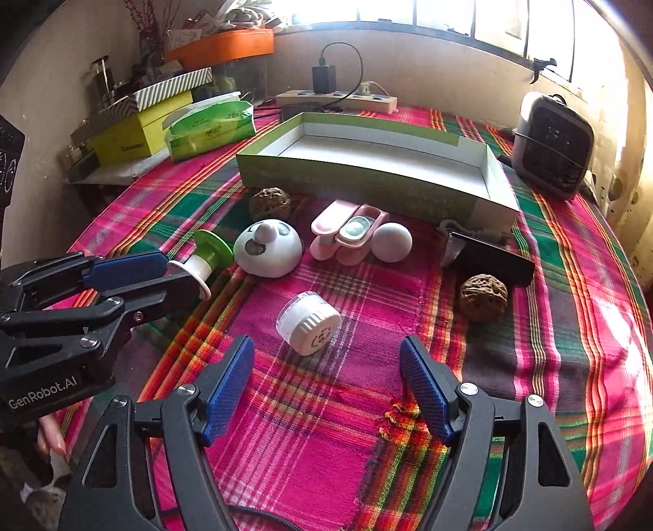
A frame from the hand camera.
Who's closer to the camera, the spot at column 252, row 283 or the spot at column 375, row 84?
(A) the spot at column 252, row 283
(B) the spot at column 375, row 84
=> A
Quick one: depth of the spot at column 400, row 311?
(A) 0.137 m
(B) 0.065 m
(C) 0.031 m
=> A
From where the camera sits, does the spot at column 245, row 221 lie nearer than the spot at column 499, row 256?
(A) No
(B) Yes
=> A
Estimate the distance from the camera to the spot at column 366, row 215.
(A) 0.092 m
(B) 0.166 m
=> B
